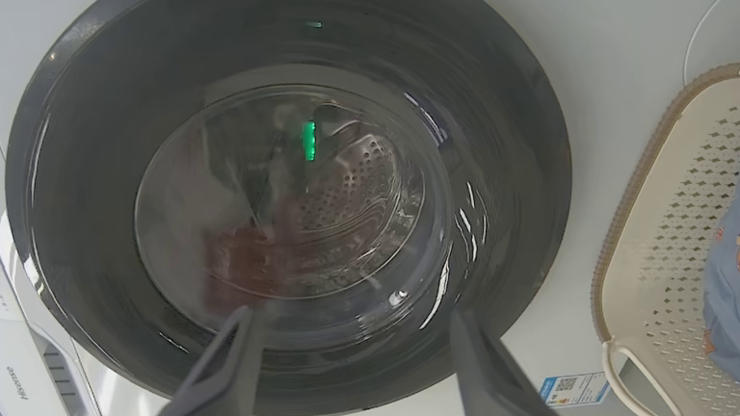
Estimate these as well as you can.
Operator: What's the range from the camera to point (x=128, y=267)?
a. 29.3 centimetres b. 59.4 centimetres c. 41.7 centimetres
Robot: c.
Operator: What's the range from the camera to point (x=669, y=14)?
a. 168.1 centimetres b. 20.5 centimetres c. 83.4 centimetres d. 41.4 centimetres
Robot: d.
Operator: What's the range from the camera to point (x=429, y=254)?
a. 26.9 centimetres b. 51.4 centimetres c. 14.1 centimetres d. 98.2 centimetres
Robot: b.
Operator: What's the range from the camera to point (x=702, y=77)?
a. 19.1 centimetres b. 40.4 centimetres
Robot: b.
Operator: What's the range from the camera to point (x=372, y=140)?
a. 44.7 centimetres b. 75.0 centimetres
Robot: a.
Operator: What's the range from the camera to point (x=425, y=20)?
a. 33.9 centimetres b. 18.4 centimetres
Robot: a.
